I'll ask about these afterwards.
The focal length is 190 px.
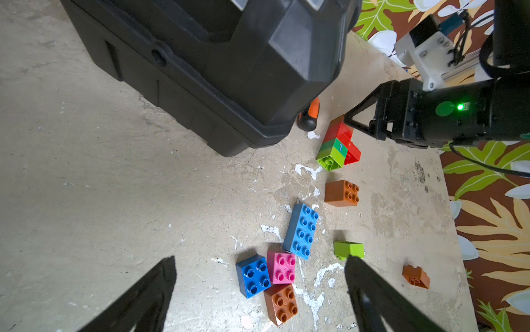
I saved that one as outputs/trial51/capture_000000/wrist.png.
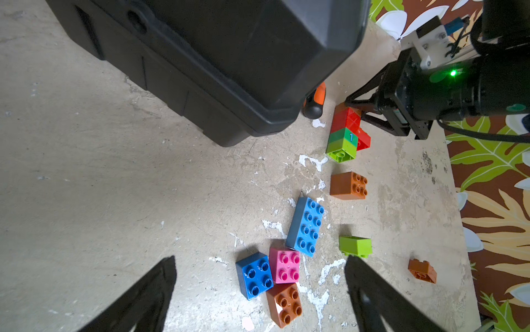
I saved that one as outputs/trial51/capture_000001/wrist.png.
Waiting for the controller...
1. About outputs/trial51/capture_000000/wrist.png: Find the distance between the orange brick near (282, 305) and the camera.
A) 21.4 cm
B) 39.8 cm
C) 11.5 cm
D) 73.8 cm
A
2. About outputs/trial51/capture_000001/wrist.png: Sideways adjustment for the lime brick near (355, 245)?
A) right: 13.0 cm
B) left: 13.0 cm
A
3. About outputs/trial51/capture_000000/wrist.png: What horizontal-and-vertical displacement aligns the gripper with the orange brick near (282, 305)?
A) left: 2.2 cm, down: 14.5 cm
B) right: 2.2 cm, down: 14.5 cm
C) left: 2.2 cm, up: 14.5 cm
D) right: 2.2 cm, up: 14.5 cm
B
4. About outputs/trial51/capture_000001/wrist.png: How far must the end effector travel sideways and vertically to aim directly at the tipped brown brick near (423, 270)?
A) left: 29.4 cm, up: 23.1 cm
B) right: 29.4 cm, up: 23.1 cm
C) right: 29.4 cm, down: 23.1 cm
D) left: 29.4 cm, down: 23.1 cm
C
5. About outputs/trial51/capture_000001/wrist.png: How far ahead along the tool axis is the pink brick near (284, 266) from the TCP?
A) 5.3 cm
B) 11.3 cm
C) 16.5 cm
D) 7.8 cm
D
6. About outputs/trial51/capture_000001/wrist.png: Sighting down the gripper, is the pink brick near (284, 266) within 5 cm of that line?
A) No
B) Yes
A
